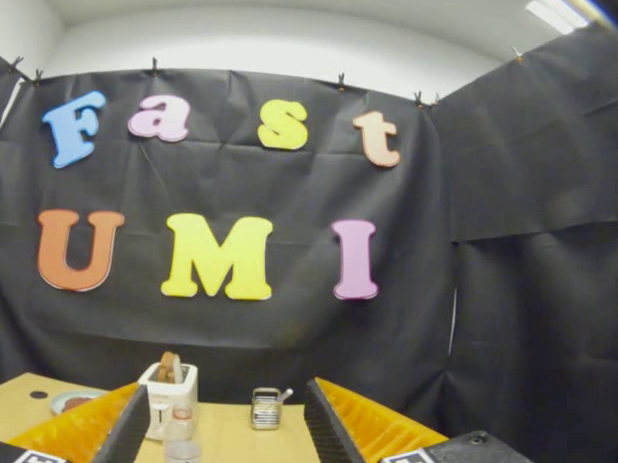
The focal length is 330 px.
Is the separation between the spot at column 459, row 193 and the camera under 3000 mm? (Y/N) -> Y
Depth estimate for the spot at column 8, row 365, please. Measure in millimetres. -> 686 mm from the camera.
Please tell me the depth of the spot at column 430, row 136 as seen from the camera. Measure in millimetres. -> 1340 mm.
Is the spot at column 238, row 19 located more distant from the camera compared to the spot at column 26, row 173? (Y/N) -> Y
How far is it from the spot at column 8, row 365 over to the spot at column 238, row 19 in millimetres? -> 2157 mm
